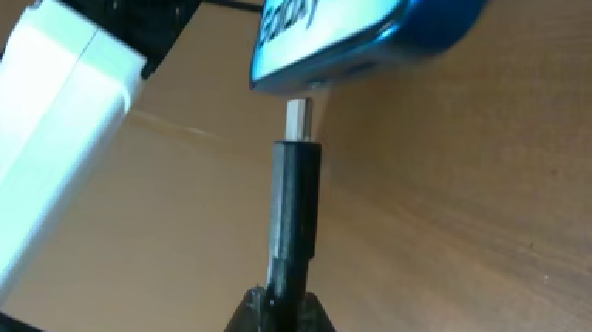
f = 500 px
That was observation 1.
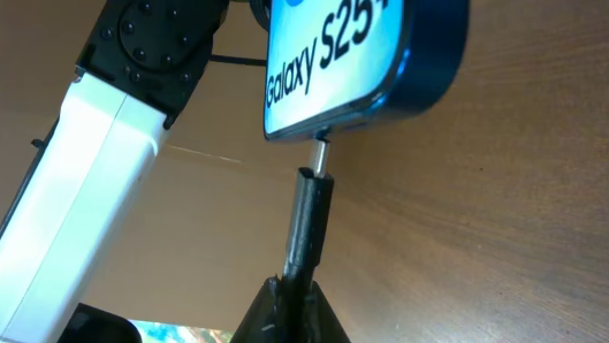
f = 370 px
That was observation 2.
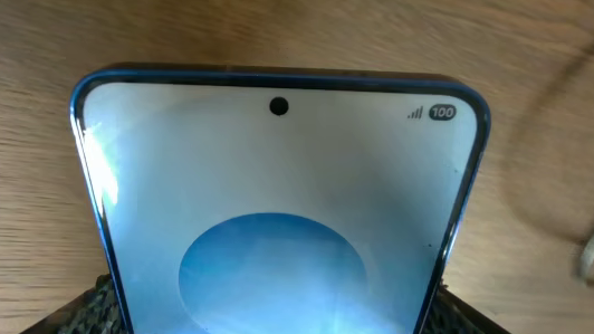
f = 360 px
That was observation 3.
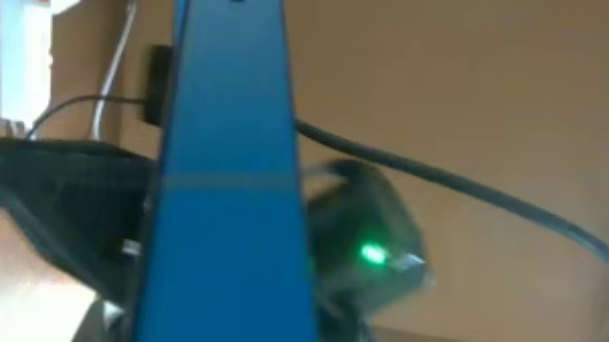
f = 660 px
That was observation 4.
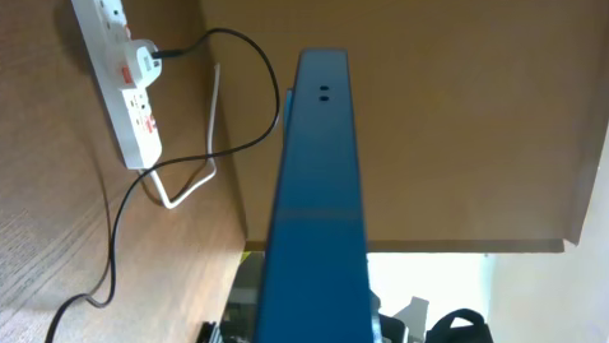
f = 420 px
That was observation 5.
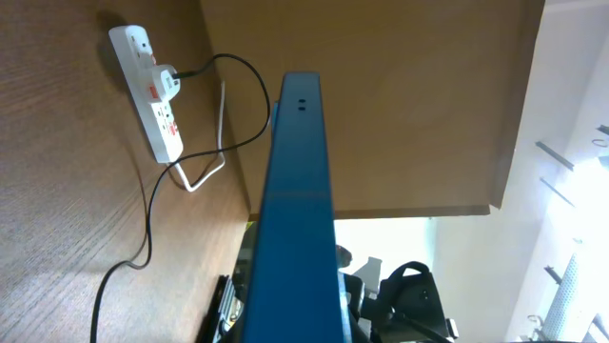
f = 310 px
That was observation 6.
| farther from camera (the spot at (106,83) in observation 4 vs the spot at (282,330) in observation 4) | the spot at (106,83) in observation 4 |
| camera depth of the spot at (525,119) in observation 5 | 82.4 cm |
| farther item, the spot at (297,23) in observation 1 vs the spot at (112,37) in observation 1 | the spot at (112,37) in observation 1 |
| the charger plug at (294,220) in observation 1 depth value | 9.6 cm |
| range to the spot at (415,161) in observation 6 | 91.0 cm |
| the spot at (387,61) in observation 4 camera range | 91.3 cm |
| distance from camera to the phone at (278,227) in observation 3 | 7.4 cm |
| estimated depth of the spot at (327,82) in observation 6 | 81.7 cm |
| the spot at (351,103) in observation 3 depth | 6.3 cm |
